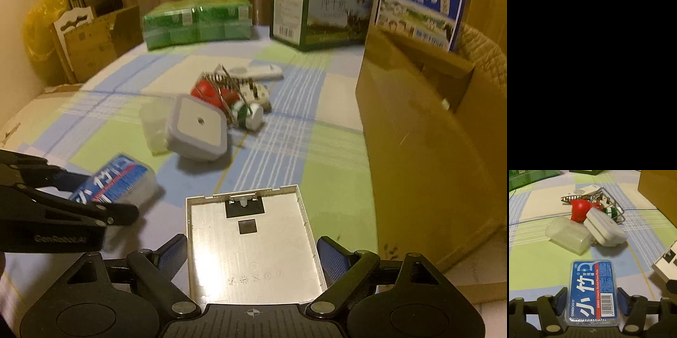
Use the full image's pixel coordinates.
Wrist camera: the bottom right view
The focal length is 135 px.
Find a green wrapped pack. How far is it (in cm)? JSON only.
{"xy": [524, 173], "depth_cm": 36.1}
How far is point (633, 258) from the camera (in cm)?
21.9
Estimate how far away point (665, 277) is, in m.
0.163
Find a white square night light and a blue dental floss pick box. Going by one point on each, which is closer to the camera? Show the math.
White square night light: at (604, 227), depth ≈ 18.9 cm
Blue dental floss pick box: at (592, 287), depth ≈ 14.6 cm
Comparison: 14.6 < 18.9
Closer: blue dental floss pick box
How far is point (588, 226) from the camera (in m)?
0.205
